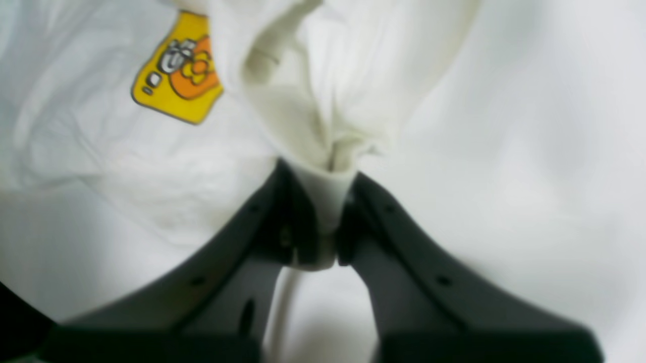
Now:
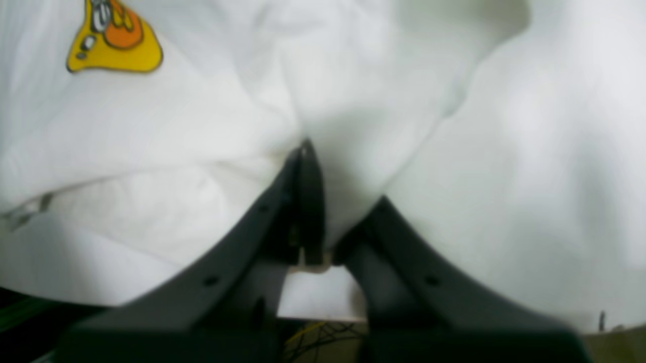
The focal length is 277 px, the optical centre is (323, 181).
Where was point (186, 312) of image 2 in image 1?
on the gripper
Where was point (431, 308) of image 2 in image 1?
on the gripper
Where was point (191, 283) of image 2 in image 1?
on the gripper
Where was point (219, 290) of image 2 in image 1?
on the gripper
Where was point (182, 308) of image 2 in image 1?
on the gripper
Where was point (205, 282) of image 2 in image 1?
on the gripper
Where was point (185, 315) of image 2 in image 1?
on the gripper
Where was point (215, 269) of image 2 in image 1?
on the gripper
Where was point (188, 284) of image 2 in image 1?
on the gripper
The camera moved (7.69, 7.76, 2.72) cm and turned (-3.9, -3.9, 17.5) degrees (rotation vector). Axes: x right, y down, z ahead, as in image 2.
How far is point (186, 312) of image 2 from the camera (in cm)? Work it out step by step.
Match in image 1: it moves with the camera, so can't triangulate
Estimated depth ≈ 5.0 cm
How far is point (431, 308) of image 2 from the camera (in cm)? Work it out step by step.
Match in image 1: it moves with the camera, so can't triangulate
Estimated depth ≈ 5.2 cm
